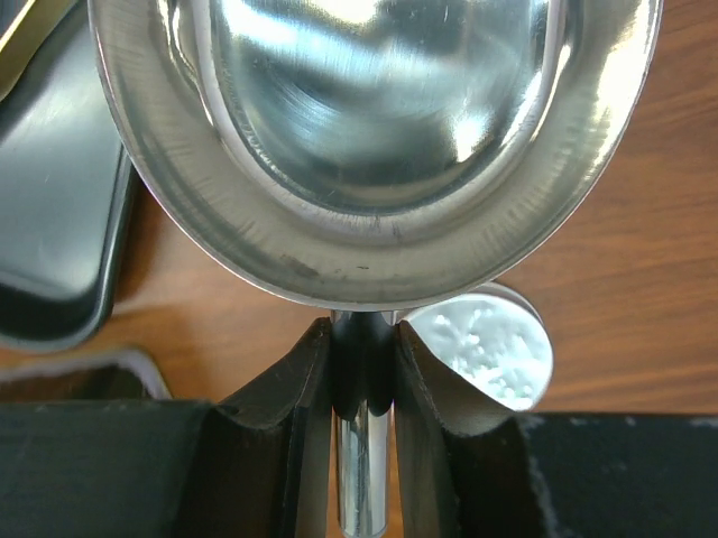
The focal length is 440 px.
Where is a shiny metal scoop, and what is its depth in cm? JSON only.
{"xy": [365, 154], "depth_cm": 12.2}
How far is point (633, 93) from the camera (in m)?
0.107
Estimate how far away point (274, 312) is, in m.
0.212
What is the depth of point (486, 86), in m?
0.117
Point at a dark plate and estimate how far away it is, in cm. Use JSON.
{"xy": [65, 168], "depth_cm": 18.1}
